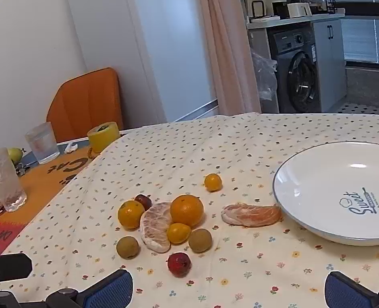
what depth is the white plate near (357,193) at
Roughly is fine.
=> 34 cm
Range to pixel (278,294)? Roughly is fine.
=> 24 cm
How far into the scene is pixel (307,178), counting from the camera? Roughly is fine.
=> 37 cm
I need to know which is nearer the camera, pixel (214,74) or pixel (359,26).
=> pixel (214,74)
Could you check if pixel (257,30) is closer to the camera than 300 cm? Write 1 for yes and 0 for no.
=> 1
